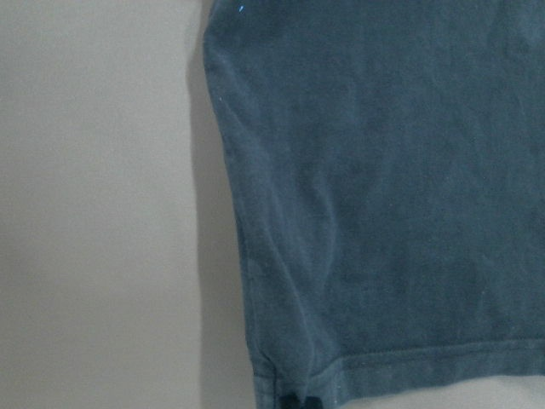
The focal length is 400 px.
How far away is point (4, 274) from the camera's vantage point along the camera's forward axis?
174 millimetres

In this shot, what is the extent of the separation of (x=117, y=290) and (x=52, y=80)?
4.03 inches

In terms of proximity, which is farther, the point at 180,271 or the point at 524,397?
the point at 524,397

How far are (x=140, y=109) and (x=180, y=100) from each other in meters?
0.02

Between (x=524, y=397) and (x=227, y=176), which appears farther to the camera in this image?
(x=524, y=397)

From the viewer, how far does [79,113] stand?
186mm

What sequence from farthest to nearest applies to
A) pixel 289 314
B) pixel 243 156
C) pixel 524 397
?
pixel 524 397 → pixel 243 156 → pixel 289 314

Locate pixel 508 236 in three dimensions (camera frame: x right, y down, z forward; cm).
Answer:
(13.8, 1.7, 23.1)

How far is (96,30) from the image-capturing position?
0.625ft

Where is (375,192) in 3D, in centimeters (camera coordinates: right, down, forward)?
(5.6, -0.8, 21.6)

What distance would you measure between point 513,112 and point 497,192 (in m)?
0.05

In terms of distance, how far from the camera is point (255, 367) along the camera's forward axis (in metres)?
0.16

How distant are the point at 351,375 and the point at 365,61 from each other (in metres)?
0.17

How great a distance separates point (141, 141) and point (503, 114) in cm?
20.9

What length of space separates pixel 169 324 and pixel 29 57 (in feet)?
0.46

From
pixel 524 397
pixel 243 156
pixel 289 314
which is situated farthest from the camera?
pixel 524 397

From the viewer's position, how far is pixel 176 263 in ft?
0.63

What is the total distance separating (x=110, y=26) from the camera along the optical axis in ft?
0.63

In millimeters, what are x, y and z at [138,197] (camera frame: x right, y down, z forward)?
(-64, -5, 190)

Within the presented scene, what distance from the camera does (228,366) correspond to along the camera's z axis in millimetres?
194

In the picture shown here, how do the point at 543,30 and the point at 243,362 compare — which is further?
the point at 543,30

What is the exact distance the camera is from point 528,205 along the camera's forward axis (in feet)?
0.77

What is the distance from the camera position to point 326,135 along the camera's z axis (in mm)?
212
